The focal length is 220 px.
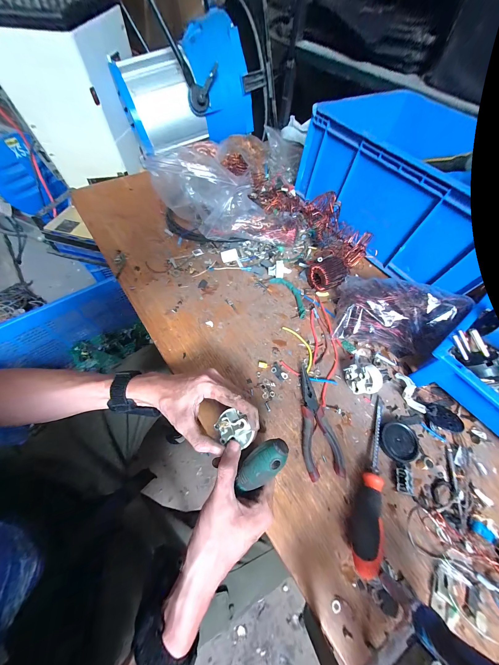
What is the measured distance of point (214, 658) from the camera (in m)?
0.65

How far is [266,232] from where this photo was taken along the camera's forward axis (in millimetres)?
475

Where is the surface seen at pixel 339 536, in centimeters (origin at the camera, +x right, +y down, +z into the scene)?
(11.4, 25.7, 27.7)

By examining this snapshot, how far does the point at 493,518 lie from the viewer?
0.29 metres

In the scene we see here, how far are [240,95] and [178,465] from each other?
1.36 metres

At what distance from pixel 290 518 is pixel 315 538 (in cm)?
3.6

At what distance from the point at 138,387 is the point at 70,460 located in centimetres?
26.7

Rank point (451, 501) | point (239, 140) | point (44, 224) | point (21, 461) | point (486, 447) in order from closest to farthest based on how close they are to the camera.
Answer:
point (451, 501)
point (486, 447)
point (21, 461)
point (239, 140)
point (44, 224)

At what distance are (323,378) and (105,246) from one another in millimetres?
522

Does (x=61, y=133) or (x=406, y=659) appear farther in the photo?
(x=61, y=133)

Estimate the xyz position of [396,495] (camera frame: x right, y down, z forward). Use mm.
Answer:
(200, 223, 299)

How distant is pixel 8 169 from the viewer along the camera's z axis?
108.7cm

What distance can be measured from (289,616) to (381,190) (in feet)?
4.09

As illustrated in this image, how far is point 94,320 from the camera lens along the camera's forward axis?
956 mm

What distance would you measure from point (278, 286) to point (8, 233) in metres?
1.91

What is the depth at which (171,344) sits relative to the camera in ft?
1.27

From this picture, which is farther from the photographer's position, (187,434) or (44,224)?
(44,224)

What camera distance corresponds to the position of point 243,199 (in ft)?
1.60

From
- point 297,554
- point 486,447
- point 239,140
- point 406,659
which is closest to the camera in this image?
point 406,659

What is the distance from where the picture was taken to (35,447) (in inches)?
15.80

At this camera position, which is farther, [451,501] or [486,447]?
[486,447]

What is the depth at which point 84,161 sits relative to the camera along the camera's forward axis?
94.1cm

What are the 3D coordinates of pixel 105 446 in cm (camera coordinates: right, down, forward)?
(-29.6, 23.6, 45.2)
